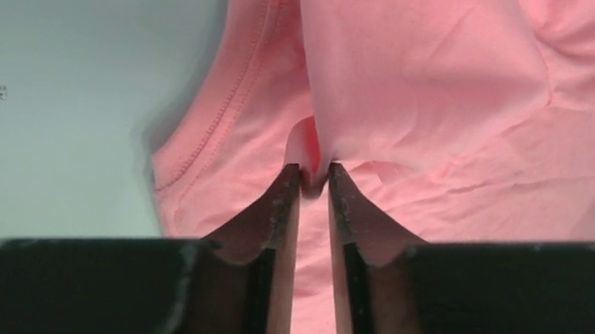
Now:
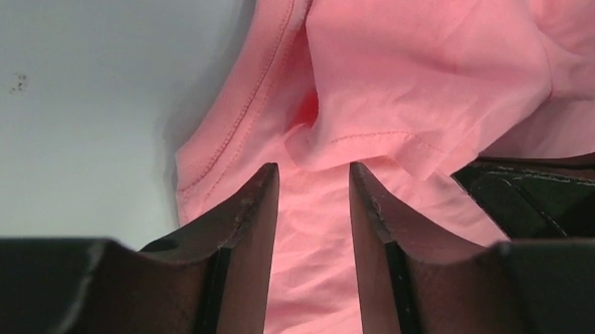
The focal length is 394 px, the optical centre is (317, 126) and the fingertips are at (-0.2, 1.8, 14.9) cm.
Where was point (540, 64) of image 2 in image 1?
[536, 74]
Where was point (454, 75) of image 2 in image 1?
[442, 89]
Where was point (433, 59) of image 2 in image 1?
[415, 74]
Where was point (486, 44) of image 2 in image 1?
[474, 58]
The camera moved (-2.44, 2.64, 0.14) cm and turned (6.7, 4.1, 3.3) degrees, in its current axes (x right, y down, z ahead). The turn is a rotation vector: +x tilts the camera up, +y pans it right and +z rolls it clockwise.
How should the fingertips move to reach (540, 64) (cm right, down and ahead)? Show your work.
Same point in image 1: (536, 74)
Lens distortion: small
Corrected for the turn = (536, 74) rotated by (-6.7, -4.1, -3.3) degrees = (497, 110)
Parallax in y = 110 - 64 = 46 px
Pixels from centre = 110 - 126 = -16 px
Depth = (focal length × move down - pixels from centre × move ahead) / parallax = (394 × 2.64 - (-16) × 0.14) / 46 = (1040.16 - (-2.24)) / 46 = 1042.4 / 46 = 22.7 cm
Right of the camera = (x - centre x) × depth / focal length = (540 - 317) × 22.7 / 394 = 12.8 cm
Down from the camera = (y - centre y) × depth / focal length = (64 - 126) × 22.7 / 394 = -3.6 cm
From the fingertips = (right, down, depth) - fingertips = (12.8, -3.6, 22.7) - (-0.2, 1.8, 14.9) = (13.0, -5.4, 7.8) cm
Would closing now pinch that exact spot? no
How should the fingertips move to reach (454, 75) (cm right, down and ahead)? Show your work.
Same point in image 1: (442, 89)
Lens distortion: small
Corrected for the turn = (442, 89) rotated by (-6.7, -4.1, -3.3) degrees = (410, 129)
Parallax in y = 129 - 75 = 54 px
Pixels from centre = 129 - 126 = 3 px
Depth = (focal length × move down - pixels from centre × move ahead) / parallax = (394 × 2.64 - 3 × 0.14) / 54 = (1040.16 - 0.42) / 54 = 1039.74 / 54 = 19.3 cm
Right of the camera = (x - centre x) × depth / focal length = (454 - 317) × 19.3 / 394 = 6.7 cm
Down from the camera = (y - centre y) × depth / focal length = (75 - 126) × 19.3 / 394 = -2.5 cm
From the fingertips = (right, down, depth) - fingertips = (6.7, -2.5, 19.3) - (-0.2, 1.8, 14.9) = (6.9, -4.3, 4.4) cm
Would closing now pinch that exact spot? no
